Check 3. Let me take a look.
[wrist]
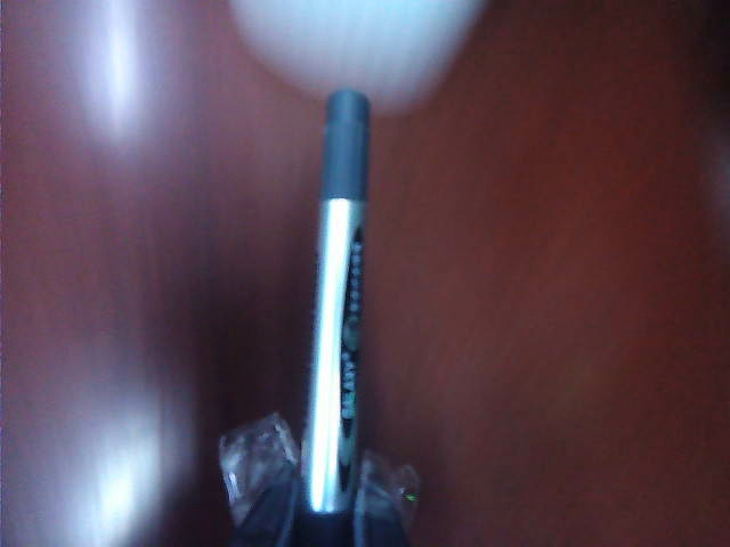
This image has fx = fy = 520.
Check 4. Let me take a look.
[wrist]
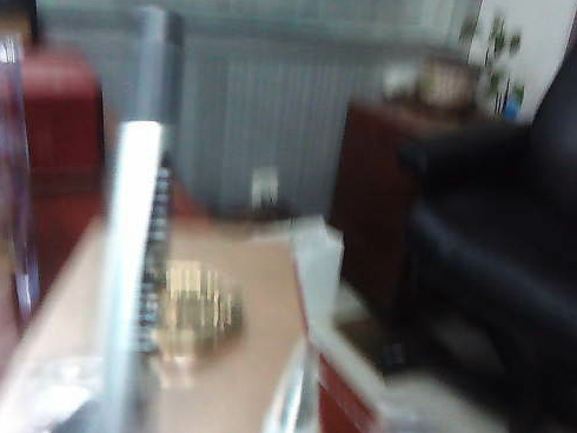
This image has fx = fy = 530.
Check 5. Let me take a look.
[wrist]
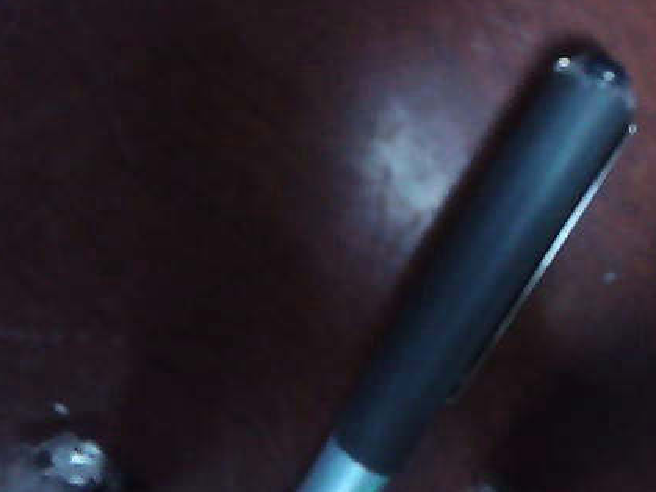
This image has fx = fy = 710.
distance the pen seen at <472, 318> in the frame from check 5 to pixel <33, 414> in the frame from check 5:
6.3 centimeters
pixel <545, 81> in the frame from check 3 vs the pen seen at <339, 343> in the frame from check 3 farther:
Pixel <545, 81> in the frame from check 3
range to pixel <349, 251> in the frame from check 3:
9.9 centimeters
